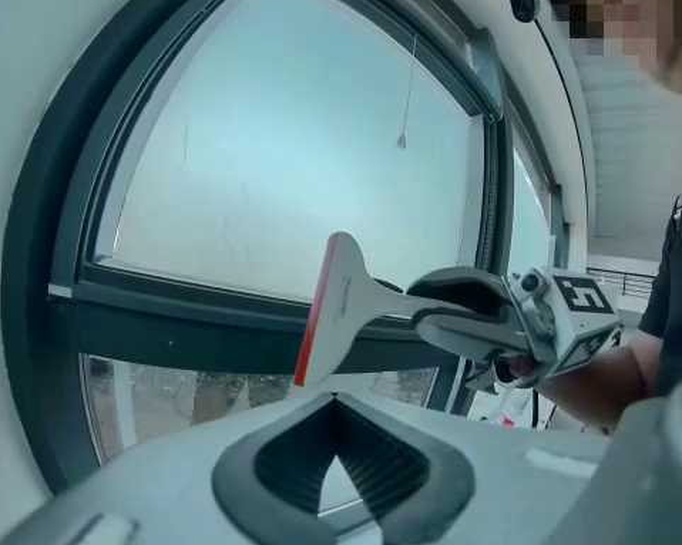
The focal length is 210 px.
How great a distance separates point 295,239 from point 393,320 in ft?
0.775

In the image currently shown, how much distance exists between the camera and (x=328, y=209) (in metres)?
0.379

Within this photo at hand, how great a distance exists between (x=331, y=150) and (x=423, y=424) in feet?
1.391

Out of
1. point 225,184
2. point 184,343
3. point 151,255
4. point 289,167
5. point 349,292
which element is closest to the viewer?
point 349,292

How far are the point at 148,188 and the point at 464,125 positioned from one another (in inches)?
35.24

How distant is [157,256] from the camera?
0.804 feet

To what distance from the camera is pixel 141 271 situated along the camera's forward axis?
0.224m

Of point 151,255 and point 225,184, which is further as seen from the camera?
point 225,184

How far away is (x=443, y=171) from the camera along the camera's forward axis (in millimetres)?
553

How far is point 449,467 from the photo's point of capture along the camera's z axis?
0.131 ft

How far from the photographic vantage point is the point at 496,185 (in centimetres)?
57.7

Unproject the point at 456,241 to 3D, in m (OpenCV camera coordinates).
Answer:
(0.347, -0.097, 0.605)

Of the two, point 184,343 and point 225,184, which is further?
point 225,184

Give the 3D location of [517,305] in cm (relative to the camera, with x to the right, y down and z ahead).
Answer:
(16.5, 2.9, 16.8)

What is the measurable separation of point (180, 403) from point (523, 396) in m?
1.638

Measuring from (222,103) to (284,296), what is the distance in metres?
0.338

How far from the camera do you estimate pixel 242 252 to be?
0.309 m

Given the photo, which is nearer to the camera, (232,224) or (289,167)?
(232,224)

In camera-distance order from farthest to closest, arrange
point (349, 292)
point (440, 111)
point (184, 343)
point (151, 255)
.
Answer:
point (440, 111), point (151, 255), point (184, 343), point (349, 292)

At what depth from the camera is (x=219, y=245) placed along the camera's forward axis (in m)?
0.292

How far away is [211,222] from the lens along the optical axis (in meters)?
0.284

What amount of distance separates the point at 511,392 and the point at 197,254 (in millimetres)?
1673

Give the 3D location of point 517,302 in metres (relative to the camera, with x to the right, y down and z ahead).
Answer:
(0.167, 0.026, 0.170)
